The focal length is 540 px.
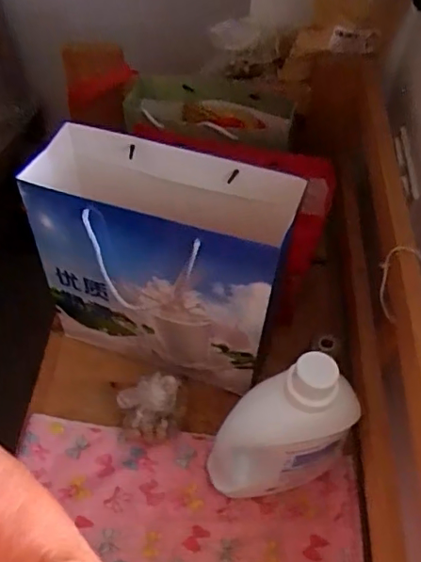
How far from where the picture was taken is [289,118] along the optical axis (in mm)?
916

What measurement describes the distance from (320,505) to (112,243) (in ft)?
1.507

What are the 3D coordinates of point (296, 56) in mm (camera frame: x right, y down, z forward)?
(139, -366, 911)

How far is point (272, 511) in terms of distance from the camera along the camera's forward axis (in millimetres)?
737

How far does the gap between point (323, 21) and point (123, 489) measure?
2.592 ft

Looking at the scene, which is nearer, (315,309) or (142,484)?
(142,484)

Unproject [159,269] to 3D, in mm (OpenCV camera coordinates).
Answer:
(-64, -14, 678)

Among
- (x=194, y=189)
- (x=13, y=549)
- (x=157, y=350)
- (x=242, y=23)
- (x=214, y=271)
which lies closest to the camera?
(x=13, y=549)

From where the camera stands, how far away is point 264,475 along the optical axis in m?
0.683

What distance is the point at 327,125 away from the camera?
3.064 feet

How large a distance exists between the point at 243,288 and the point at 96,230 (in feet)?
0.634

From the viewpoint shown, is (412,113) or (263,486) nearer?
(263,486)

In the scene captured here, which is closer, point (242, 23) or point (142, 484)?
point (142, 484)

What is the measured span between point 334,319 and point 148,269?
0.361 m

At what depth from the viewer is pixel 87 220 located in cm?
65.6

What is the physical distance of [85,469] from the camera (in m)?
0.761

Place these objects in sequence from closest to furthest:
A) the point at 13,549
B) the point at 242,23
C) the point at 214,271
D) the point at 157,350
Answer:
the point at 13,549
the point at 214,271
the point at 157,350
the point at 242,23

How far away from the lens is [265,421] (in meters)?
0.620

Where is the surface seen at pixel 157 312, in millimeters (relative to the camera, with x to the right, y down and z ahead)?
(-72, 42, 730)

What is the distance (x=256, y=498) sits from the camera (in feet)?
2.441

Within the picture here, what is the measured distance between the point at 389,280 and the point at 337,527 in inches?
13.52

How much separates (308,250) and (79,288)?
33.8 centimetres

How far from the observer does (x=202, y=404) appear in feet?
2.812
